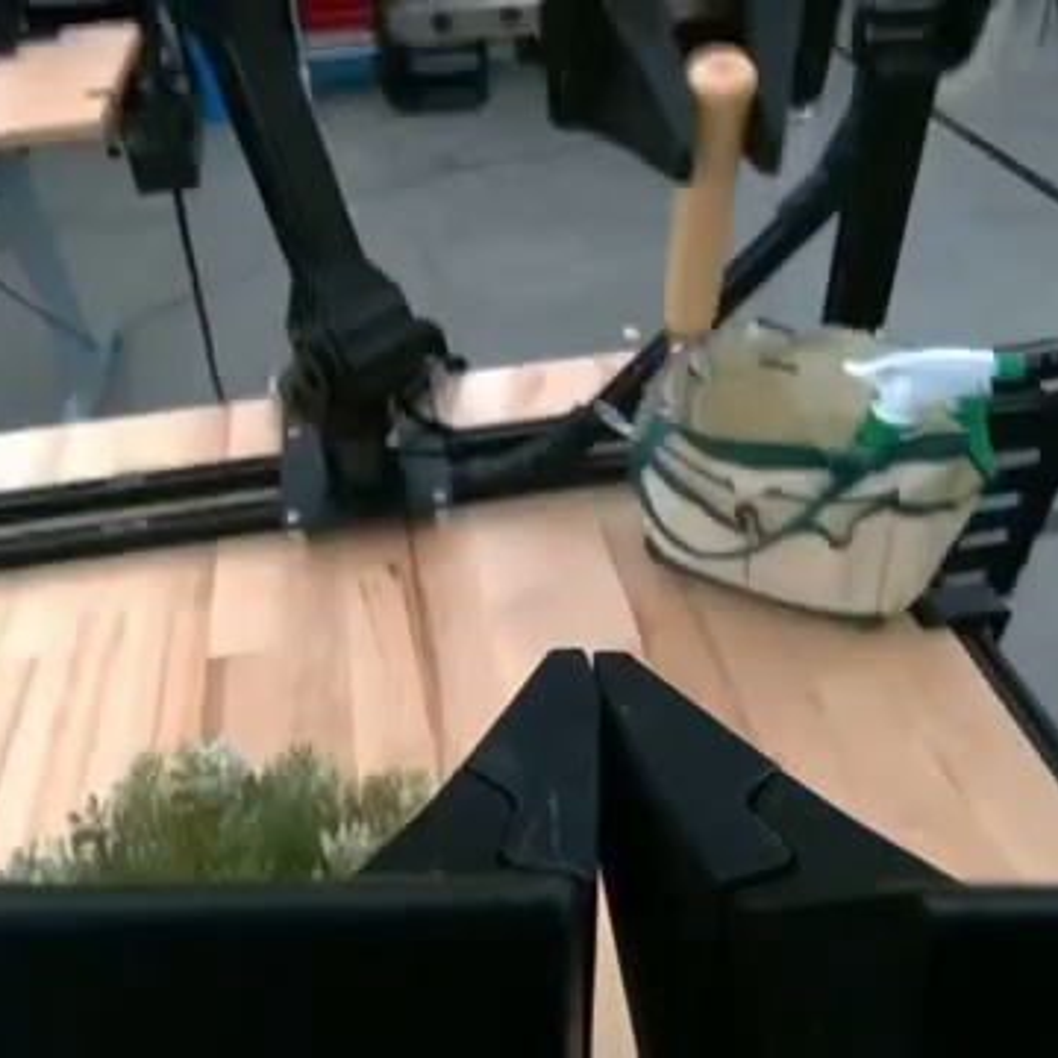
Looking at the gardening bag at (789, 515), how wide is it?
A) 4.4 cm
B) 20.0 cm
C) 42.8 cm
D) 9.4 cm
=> B
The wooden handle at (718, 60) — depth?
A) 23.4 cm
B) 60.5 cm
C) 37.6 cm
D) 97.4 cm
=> A
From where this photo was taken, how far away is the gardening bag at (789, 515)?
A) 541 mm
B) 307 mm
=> A
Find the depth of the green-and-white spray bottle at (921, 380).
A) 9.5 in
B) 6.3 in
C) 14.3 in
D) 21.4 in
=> D
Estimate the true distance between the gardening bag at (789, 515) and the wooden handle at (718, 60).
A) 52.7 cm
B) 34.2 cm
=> B
